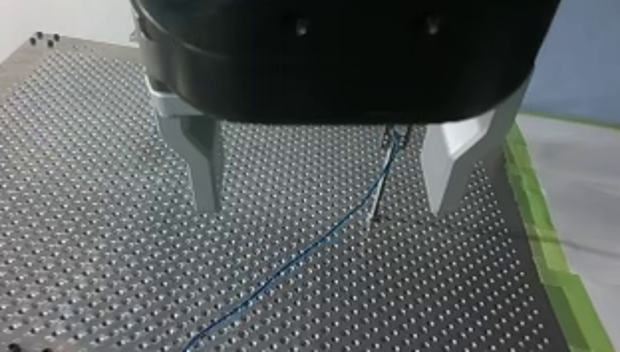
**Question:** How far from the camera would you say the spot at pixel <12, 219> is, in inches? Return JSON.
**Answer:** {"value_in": 26}

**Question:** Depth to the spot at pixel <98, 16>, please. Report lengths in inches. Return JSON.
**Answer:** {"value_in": 60}

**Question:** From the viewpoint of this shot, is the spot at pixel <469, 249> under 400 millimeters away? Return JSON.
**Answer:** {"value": false}

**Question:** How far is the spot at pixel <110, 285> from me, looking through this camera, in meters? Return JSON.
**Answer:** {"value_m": 0.60}

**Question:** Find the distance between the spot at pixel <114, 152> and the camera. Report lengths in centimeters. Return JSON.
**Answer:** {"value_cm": 80}

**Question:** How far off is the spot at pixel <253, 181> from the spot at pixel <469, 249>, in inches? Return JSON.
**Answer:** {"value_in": 11}

